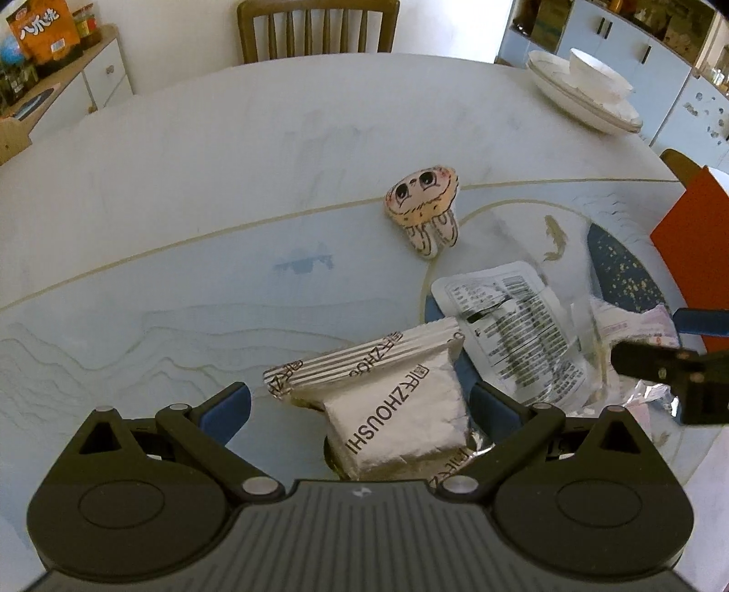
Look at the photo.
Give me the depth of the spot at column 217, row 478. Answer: 6.1 cm.
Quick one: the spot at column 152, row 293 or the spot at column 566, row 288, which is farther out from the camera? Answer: The spot at column 566, row 288.
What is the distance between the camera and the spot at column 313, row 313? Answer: 17.4 cm.
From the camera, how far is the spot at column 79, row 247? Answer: 17.3 cm.
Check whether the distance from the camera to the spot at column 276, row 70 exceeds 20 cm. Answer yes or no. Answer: Yes.
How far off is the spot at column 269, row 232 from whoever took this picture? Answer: 19.6 cm.
